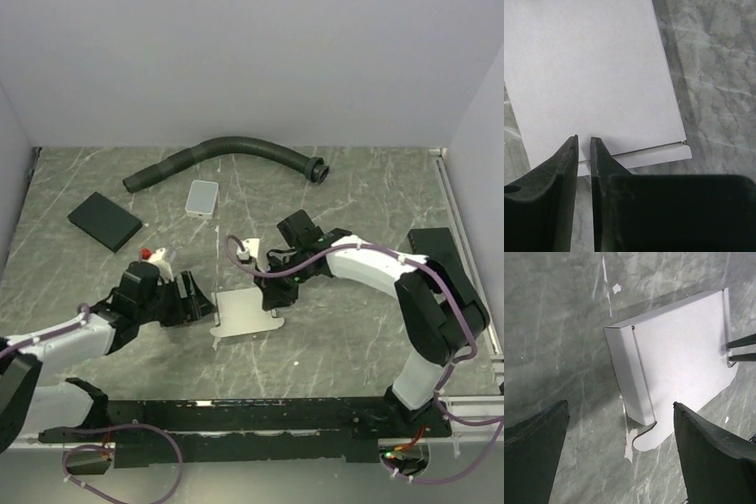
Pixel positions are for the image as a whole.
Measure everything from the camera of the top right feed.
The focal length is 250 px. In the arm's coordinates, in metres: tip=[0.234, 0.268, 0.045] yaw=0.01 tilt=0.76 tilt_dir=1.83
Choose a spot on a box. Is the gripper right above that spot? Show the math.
Box: at (587, 60)
Going straight down, the gripper lands at: (598, 130)
Gap right in the image ≈ -0.001 m
Gap up in the image ≈ 0.049 m
Image right, in the arm's axes = (cos(yaw), sin(yaw)) = (cos(0.01), sin(0.01)) = (1.000, 0.010)
Image up, in the arm's axes = (-sin(yaw), cos(yaw)) = (-0.010, 1.000)
Move = gap right * image right + gap up * image up = -0.001 * (1.000, 0.010) + 0.049 * (-0.010, 1.000) = (-0.001, 0.049) m
Goal = tip + move = (0.234, 0.268) + (-0.001, 0.049) = (0.233, 0.317) m
Length of the move = sqrt((-0.001)^2 + 0.049^2) = 0.049 m
Lined up (within 0.02 m)? 0.049 >= 0.02, so no
